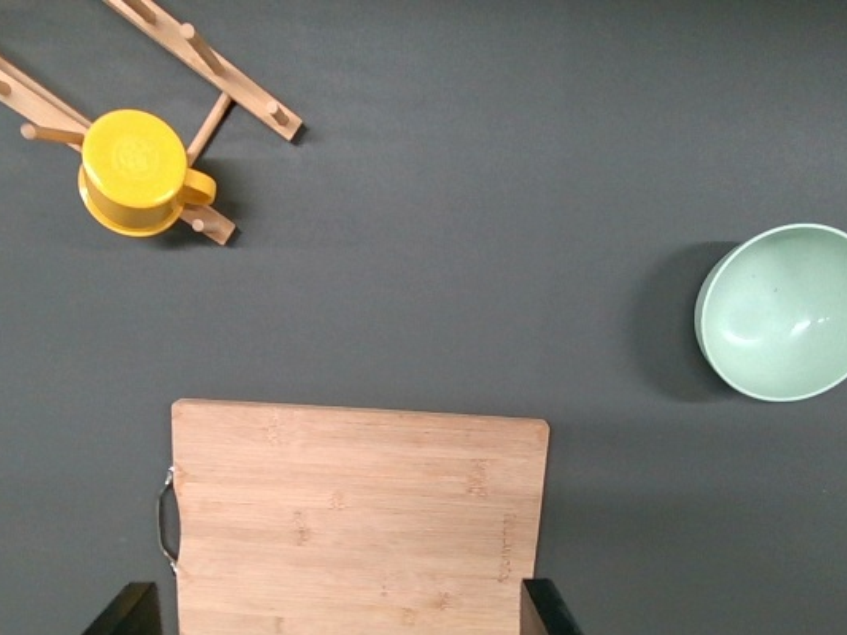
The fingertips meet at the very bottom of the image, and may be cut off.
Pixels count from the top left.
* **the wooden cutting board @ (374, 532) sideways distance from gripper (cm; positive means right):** 0.3
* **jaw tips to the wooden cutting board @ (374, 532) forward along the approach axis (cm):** 38.4
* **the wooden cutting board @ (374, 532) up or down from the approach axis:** down
